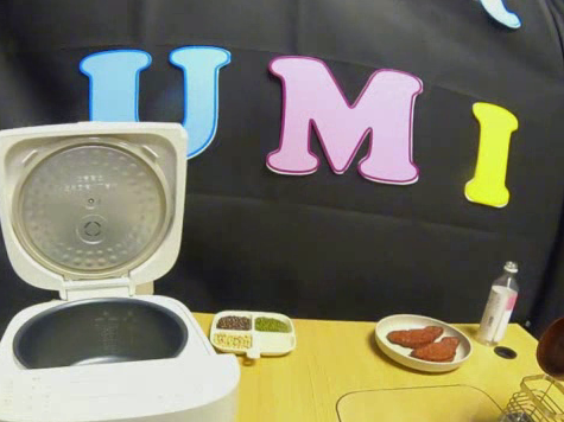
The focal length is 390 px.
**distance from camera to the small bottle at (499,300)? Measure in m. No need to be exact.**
Looks like 0.67 meters.

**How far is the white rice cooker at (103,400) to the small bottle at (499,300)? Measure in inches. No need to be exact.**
The distance is about 29 inches.

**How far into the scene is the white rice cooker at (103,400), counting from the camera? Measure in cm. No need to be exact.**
Close to 21 centimeters.

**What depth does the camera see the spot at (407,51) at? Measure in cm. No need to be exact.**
I'd estimate 78 centimeters.

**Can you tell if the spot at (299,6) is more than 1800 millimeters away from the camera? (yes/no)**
No

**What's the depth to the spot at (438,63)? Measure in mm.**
786 millimeters.

